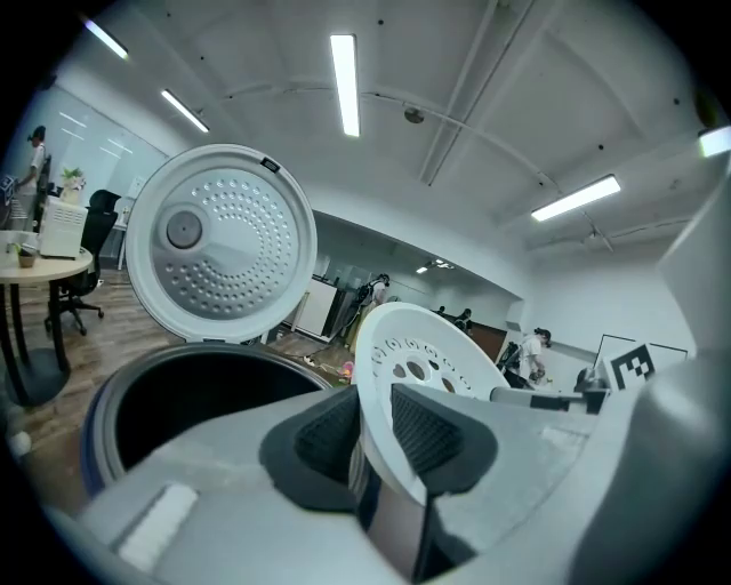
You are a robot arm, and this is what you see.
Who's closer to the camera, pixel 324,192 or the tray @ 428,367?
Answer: the tray @ 428,367
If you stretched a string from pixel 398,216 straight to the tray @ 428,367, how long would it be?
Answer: 3.01 meters
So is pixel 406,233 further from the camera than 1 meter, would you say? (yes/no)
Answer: yes
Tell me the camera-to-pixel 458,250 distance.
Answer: 2.78 meters
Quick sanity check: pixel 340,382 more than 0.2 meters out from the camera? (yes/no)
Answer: yes
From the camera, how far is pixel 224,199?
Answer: 0.16 meters
